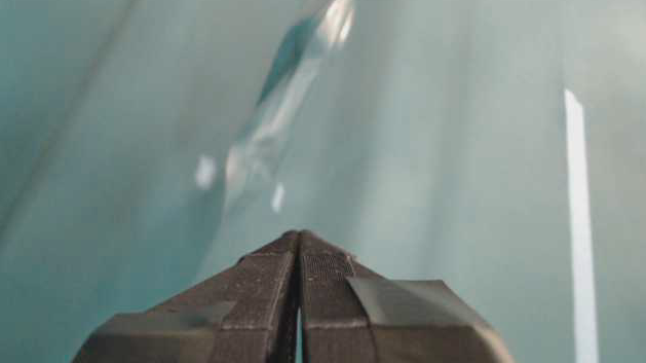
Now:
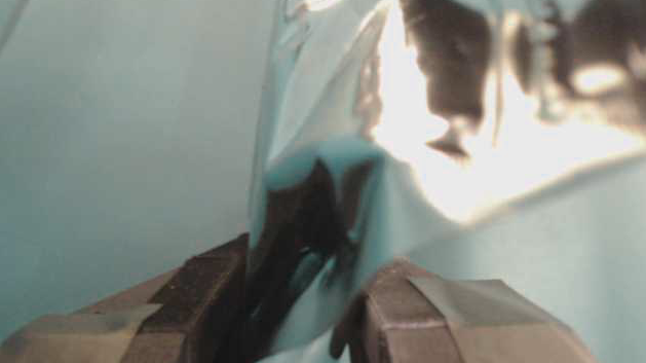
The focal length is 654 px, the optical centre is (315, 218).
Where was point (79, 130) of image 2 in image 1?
[196, 89]
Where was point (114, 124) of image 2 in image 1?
[213, 90]
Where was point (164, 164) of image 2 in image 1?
[237, 116]
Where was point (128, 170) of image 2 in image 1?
[219, 115]
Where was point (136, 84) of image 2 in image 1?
[226, 71]
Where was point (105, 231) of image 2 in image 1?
[207, 142]
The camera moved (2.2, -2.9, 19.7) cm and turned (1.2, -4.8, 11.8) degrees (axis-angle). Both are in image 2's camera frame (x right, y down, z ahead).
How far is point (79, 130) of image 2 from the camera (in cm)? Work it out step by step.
Same point in image 1: (196, 89)
Lens distortion: small
Without the rotation = (196, 89) rotated by (-1.2, 4.8, -11.8) degrees = (230, 126)
Parallax in x = 230 − 79 = 151 px
Pixels from centre = 230 − 315 = -85 px
Depth = (focal length × move right − pixels from centre × move ahead) ÷ parallax = (654 × 2.2 − (-85) × 19.7) ÷ 151 = (1438.8 − (-1674.5)) ÷ 151 = 3113.3 ÷ 151 = 20.6 cm
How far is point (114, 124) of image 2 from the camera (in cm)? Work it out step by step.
Same point in image 1: (213, 90)
Lens distortion: small
Without the rotation = (213, 90) rotated by (-1.2, 4.8, -11.8) degrees = (246, 123)
Parallax in x = 246 − 114 = 132 px
Pixels from centre = 246 − 315 = -69 px
Depth = (focal length × move right − pixels from centre × move ahead) ÷ parallax = (654 × 2.2 − (-69) × 19.7) ÷ 132 = (1438.8 − (-1359.3)) ÷ 132 = 2798.1 ÷ 132 = 21.2 cm
